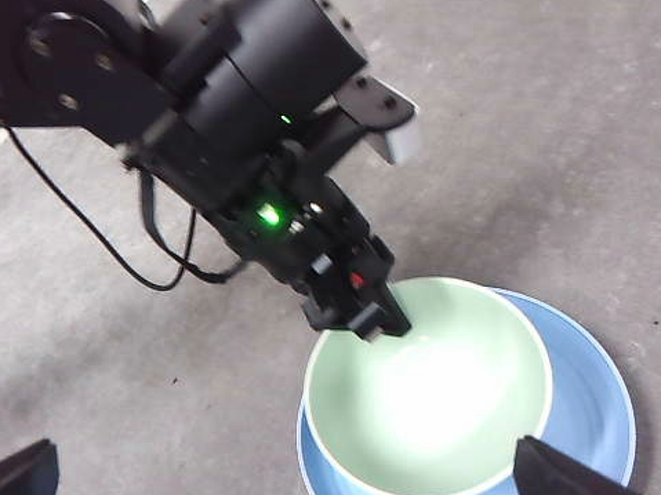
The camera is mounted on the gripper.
In the pointing direction, the distance still to close between the jaws and the green light at 267,213 is 19.9 cm.
To line the gripper up with the green light at 267,213, it should move 1.0 cm to the left and 0.5 cm up.
